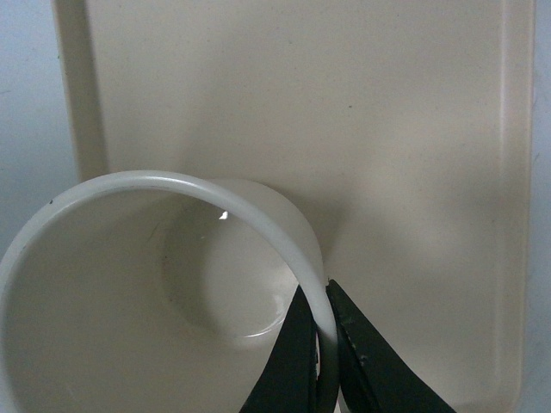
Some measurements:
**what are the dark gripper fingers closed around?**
They're on either side of the rim of a white, cup-like container.

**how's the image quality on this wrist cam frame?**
It's a bit dim and soft, with faint shadows and a small bright glint inside the cup.

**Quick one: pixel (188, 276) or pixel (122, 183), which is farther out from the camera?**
pixel (188, 276)

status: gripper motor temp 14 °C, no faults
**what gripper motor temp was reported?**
The reported gripper motor temp is 14 °C.

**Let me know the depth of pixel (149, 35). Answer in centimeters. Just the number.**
16.3

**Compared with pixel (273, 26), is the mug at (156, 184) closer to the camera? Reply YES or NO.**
YES

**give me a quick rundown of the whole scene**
A white mug or cup is seen from above, with its open top facing the camera and dark gripper fingers at its rim. Behind it is a pale, off-white tray-like surface with raised edges, and a bluish-grey surface shows at the sides.

